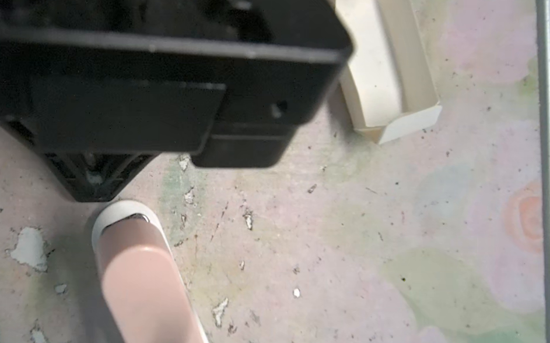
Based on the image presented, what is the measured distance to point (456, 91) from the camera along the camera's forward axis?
0.21 meters

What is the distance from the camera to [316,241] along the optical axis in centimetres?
17.9

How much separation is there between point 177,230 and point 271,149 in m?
0.10

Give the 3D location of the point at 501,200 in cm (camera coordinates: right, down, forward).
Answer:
(9.7, 1.2, 21.5)

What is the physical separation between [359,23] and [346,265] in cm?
9.8

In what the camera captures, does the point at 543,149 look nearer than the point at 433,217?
No

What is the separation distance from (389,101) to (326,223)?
57 millimetres

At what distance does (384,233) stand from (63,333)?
0.462 feet

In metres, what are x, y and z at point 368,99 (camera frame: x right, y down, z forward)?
(0.037, -0.029, 0.187)

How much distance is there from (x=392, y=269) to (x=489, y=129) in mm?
76

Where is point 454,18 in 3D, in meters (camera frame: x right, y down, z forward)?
(0.076, -0.065, 0.208)

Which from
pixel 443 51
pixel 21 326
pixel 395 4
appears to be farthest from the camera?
pixel 443 51

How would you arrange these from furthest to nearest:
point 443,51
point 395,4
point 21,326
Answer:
point 443,51 → point 395,4 → point 21,326

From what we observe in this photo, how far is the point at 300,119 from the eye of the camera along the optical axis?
0.06 m

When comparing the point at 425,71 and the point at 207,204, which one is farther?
the point at 425,71

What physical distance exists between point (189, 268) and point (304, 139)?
71mm

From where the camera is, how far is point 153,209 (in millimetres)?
152

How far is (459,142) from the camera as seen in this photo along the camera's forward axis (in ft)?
0.68

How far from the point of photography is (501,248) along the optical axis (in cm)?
21.4

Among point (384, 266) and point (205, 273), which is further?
point (384, 266)

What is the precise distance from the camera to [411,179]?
19.7 centimetres

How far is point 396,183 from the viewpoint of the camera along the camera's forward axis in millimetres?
194

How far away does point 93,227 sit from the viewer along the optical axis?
143 mm
